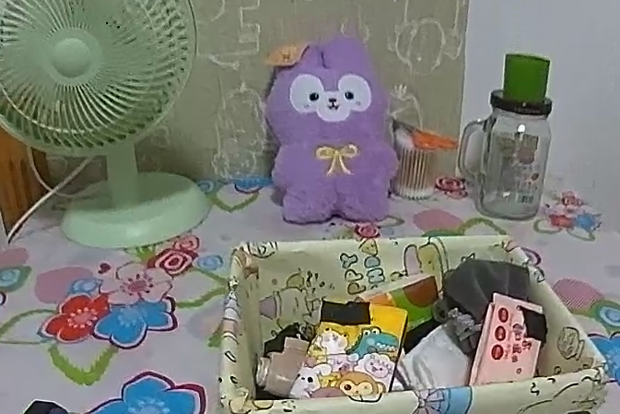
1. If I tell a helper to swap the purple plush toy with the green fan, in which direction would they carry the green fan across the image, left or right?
right
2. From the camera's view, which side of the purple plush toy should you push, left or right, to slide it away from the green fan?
left
